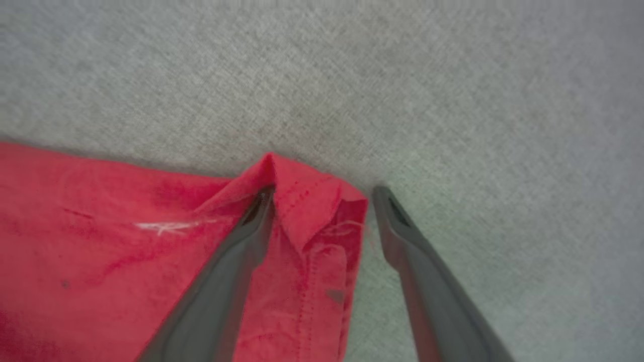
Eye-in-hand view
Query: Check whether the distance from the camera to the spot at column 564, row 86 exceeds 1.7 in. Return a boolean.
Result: True
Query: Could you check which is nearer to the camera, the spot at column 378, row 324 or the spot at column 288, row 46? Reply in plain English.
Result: Between the spot at column 288, row 46 and the spot at column 378, row 324, the nearer to the camera turns out to be the spot at column 288, row 46.
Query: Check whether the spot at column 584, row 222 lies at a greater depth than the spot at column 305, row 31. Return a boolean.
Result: True
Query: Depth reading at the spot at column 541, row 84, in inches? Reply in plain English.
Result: The spot at column 541, row 84 sits 3.4 in from the camera.
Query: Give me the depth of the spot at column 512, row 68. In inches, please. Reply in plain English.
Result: The range from the camera to the spot at column 512, row 68 is 3.3 in.
